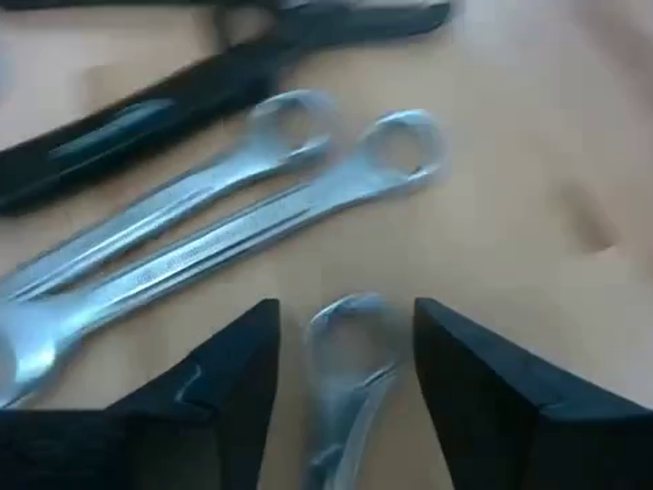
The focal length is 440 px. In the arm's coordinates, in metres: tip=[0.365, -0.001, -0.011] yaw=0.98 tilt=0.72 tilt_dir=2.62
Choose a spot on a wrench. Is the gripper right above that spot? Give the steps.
Wrench: at (36, 328)
Spot straight below the gripper: (360, 320)
Offset right in the picture ≈ -0.081 m
Offset up in the picture ≈ -0.003 m
Picture right, in the arm's axes = (cos(yaw), sin(yaw)) = (cos(0.98), sin(0.98)) = (0.557, 0.830)
Picture up, in the arm's axes = (-sin(yaw), cos(yaw)) = (-0.830, 0.557)
Move = offset right × picture right + offset up × picture up = -0.081 × (0.557, 0.830) + (-0.003) × (-0.830, 0.557) = (-0.043, -0.069) m
Target = tip + move = (0.365, -0.001) + (-0.043, -0.069) = (0.322, -0.070) m
Length of the move = √((-0.043)² + (-0.069)²) = 0.081 m
Lined up (within 0.02 m)? 0.081 ≥ 0.02, so no
